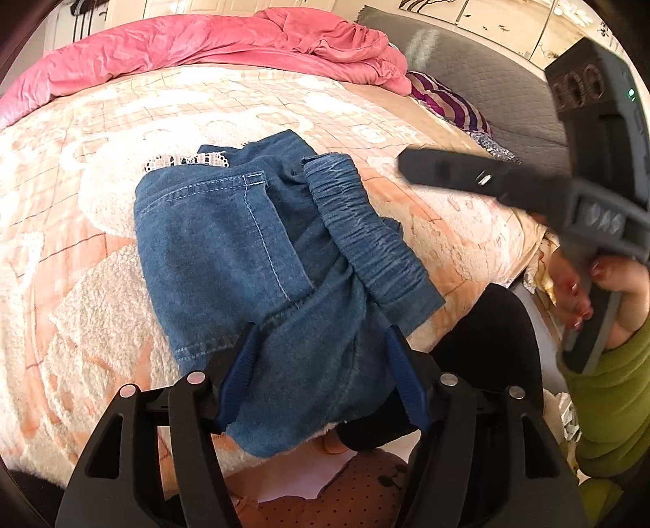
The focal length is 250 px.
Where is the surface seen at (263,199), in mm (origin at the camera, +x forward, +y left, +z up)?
(135, 33, 39)

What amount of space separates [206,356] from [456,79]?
5.507ft

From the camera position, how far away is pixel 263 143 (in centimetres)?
21.2

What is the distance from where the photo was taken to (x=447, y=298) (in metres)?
0.222

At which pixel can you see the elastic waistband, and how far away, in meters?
(361, 227), 0.133 meters

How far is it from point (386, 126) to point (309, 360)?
487mm

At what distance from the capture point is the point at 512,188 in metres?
0.069

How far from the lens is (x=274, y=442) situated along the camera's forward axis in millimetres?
92

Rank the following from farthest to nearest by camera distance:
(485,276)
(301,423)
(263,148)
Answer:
(485,276)
(263,148)
(301,423)

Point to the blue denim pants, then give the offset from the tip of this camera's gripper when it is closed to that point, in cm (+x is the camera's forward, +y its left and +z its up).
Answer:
[252,252], offset (-0.6, 3.6, 4.3)

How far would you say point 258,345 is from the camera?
0.106m

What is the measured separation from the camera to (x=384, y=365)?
0.117 meters

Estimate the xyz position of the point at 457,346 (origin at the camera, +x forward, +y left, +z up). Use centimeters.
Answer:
(22.7, -14.2, -8.3)

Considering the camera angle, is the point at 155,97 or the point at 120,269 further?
the point at 155,97

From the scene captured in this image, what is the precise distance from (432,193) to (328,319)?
0.878ft

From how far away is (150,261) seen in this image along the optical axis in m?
0.118

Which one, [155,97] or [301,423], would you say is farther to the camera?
[155,97]

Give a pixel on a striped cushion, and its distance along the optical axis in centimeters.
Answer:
(451,106), 88.2 centimeters

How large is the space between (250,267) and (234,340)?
0.037 meters

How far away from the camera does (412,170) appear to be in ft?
0.311
